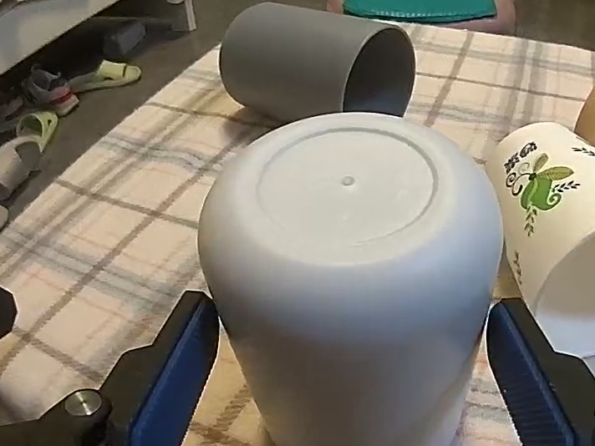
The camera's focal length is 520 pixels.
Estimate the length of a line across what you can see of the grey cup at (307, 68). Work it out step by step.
Physical span: about 11.7 cm
Opposite edges: (219, 54), (413, 85)
Apparent span = sqrt((413 - 219)^2 + (85 - 54)^2) = 196 px
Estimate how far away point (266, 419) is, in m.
0.136
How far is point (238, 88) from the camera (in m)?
0.298
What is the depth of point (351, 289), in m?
0.089
